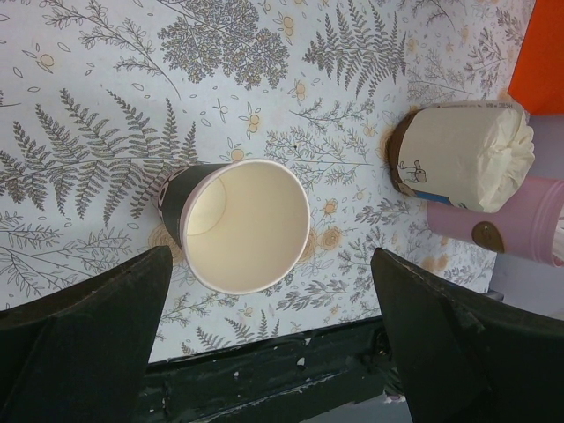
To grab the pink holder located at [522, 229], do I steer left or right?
right
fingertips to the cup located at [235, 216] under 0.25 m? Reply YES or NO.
YES
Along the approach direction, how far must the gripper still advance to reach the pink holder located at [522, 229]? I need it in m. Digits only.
0.164
